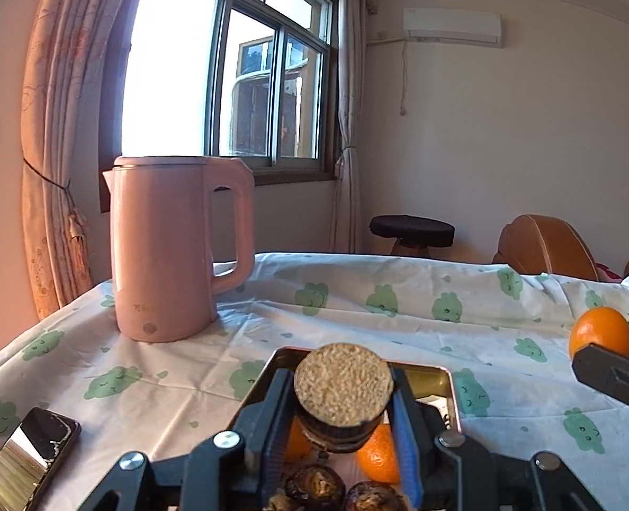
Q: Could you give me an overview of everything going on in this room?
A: A gripper holds a round item with a beige top and dark sides over a metallic tray that contains orange fruit and dark round items. The table has a white cloth with green cloud-like faces, and a pink kettle and a phone-like dark device rest on it. Behind it are a window with curtains, a dark-topped stool, a brown rounded seat back and a wall-mounted air conditioner.
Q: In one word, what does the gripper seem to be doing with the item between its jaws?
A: Holding
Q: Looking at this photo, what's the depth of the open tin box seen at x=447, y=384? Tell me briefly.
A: The distance between the lens and the open tin box seen at x=447, y=384 is 0.23m.
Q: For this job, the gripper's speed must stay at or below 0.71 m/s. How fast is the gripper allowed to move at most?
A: 0.71 m/s
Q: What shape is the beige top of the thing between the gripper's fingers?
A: Its top is roughly round, like a disc.
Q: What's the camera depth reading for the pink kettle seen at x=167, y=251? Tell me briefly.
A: The z-distance from the camera to the pink kettle seen at x=167, y=251 is 0.34m.
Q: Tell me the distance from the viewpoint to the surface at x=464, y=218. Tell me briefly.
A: The camera is separated from the surface at x=464, y=218 by 2.34m.
